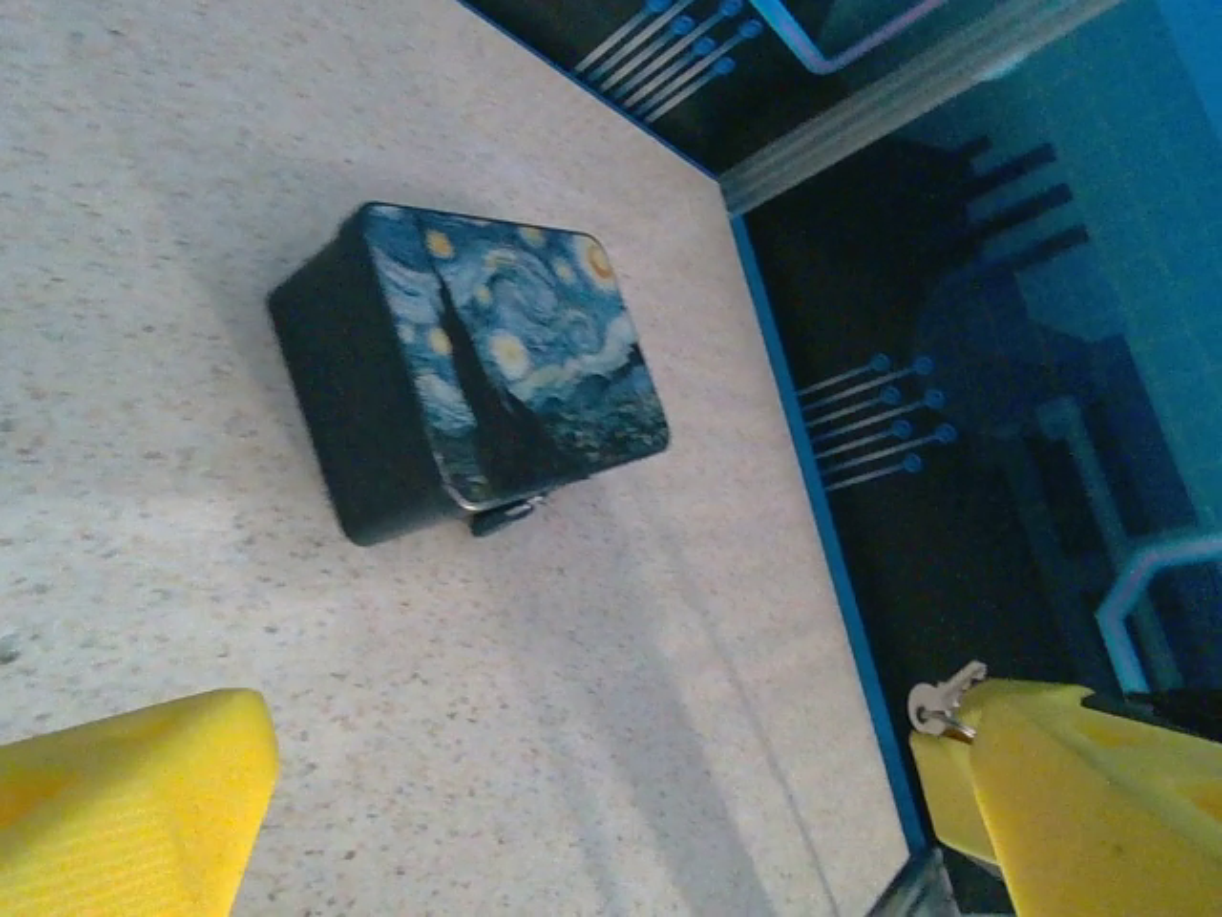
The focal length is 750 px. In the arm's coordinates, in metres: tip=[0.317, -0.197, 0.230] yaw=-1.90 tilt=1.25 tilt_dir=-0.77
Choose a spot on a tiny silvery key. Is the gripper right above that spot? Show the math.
Tiny silvery key: at (946, 702)
Going straight down, the gripper lands at: (23, 831)
Offset right in the picture: about 0.140 m
Offset up in the picture: about 0.031 m
Picture right, in the arm's axes = (cos(yaw), sin(yaw)) = (cos(-1.90), sin(-1.90)) = (-0.323, -0.946)
Picture up, in the arm's axes = (-sin(yaw), cos(yaw)) = (0.946, -0.323)
Move = offset right * picture right + offset up * picture up = 0.140 * (-0.323, -0.946) + 0.031 * (0.946, -0.323) = (-0.016, -0.142) m
Goal = tip + move = (0.317, -0.197) + (-0.016, -0.142) = (0.301, -0.339) m
Length of the move = sqrt((-0.016)^2 + (-0.142)^2) = 0.143 m
Lined up (within 0.02 m)? 0.143 >= 0.02, so no
